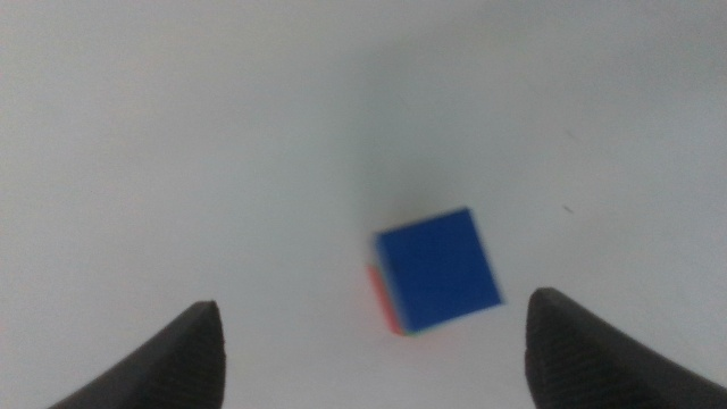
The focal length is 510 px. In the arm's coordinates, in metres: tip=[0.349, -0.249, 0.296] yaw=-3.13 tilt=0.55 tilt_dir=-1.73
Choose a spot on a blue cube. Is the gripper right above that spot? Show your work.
Blue cube: pixel (439, 270)
Where the gripper would land: (337, 309)
Gap right in the picture ~ 0.049 m
Gap up in the picture ~ 0.020 m
Picture right, in the arm's axes = (cos(yaw), sin(yaw)) = (cos(-3.13), sin(-3.13)) = (-1.000, -0.012)
Picture up, in the arm's axes = (-sin(yaw), cos(yaw)) = (0.012, -1.000)
Move = gap right * picture right + gap up * picture up = 0.049 * (-1.000, -0.012) + 0.020 * (0.012, -1.000) = (-0.049, -0.021) m
New position = tip + move = (0.349, -0.249) + (-0.049, -0.021) = (0.300, -0.270) m
Length of the move = sqrt((-0.049)**2 + (-0.021)**2) = 0.053 m
Lined up (within 0.02 m)? 0.053 >= 0.02, so no
